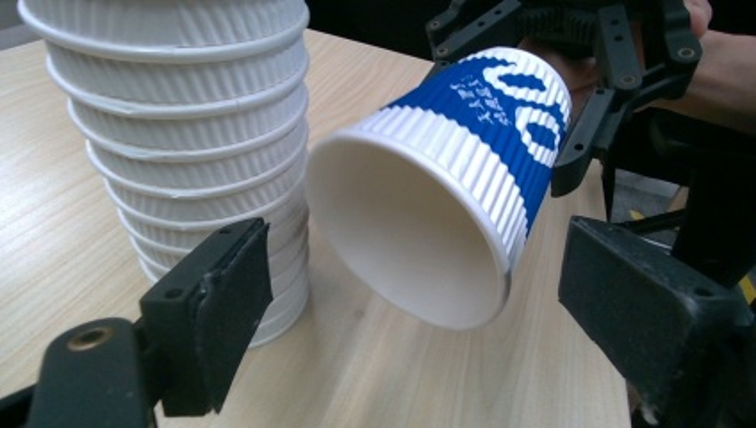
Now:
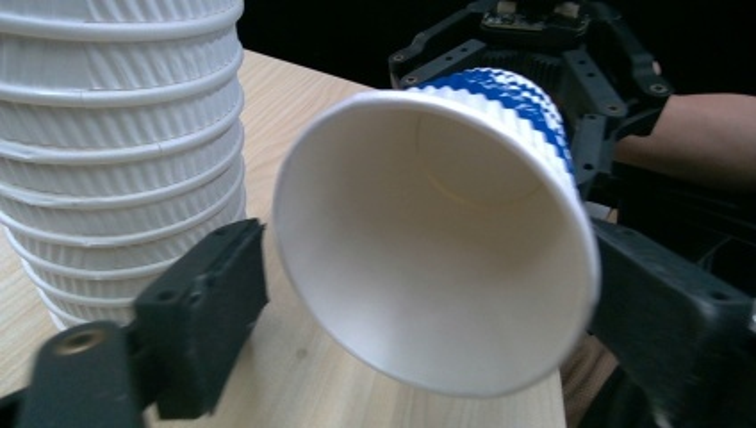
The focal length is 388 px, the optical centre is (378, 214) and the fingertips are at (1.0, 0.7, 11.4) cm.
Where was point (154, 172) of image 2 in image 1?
[231, 127]
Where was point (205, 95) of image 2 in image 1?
[277, 52]
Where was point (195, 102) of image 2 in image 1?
[268, 59]
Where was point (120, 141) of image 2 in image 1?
[203, 97]
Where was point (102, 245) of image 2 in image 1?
[187, 197]
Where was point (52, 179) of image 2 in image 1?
[147, 133]
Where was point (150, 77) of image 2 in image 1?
[230, 33]
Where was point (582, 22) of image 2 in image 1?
out of view
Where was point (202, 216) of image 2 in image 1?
[272, 173]
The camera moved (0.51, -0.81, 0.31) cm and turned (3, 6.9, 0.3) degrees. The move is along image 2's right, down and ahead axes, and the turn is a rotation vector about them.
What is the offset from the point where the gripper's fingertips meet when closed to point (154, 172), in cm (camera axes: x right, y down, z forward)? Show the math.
In image 1: (231, 127)
Lens distortion: small
With the camera's turn undone = (231, 127) rotated by (-3, -6.9, -0.3) degrees = (176, 145)
Disparity in y = 145 − 172 = -27 px
Pixels from centre = 145 − 214 = -69 px
Depth = (focal length × move down − pixels from centre × move ahead) ÷ disparity = (388 × (-0.81) − (-69) × 0.31) ÷ (-27) = (-314.28 − (-21.39)) ÷ (-27) = -292.89 ÷ (-27) = 10.8 cm
Right of the camera = (x − centre x) × depth ÷ focal length = (154 − 378) × 10.8 ÷ 388 = -6.2 cm
Down from the camera = (y − centre y) × depth ÷ focal length = (172 − 214) × 10.8 ÷ 388 = -1.2 cm
From the fingertips = (right, down, depth) − fingertips = (-6.2, -1.2, 10.8) − (1.0, 0.7, 11.4) = (-7.2, -1.9, -0.6) cm
Is that point where the fingertips would close? no
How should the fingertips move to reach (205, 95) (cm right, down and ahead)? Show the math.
In image 1: (277, 52)
Lens distortion: small
With the camera's turn undone = (277, 52) rotated by (-3, -6.9, -0.3) degrees = (227, 70)
Disparity in y = 70 − 95 = -25 px
Pixels from centre = 70 − 214 = -144 px
Depth = (focal length × move down − pixels from centre × move ahead) ÷ disparity = (388 × (-0.81) − (-144) × 0.31) ÷ (-25) = (-314.28 − (-44.64)) ÷ (-25) = -269.64 ÷ (-25) = 10.8 cm
Right of the camera = (x − centre x) × depth ÷ focal length = (205 − 378) × 10.8 ÷ 388 = -4.8 cm
Down from the camera = (y − centre y) × depth ÷ focal length = (95 − 214) × 10.8 ÷ 388 = -3.3 cm
From the fingertips = (right, down, depth) − fingertips = (-4.8, -3.3, 10.8) − (1.0, 0.7, 11.4) = (-5.8, -4.0, -0.6) cm
Is that point where the fingertips would close? no
